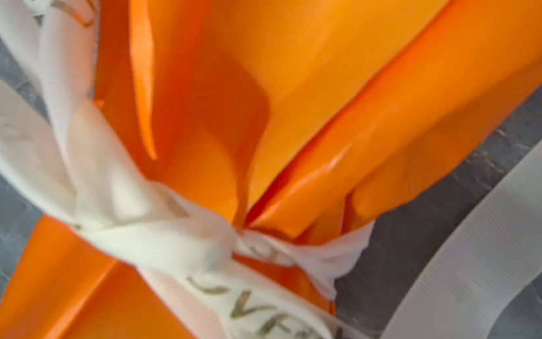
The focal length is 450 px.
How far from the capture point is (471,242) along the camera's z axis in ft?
0.429

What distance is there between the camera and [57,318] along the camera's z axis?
10.6 centimetres

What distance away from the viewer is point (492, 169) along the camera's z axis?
0.414 ft

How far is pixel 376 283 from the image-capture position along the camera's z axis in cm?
14.5

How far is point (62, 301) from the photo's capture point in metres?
0.107

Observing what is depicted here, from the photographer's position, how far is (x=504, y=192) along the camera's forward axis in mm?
125
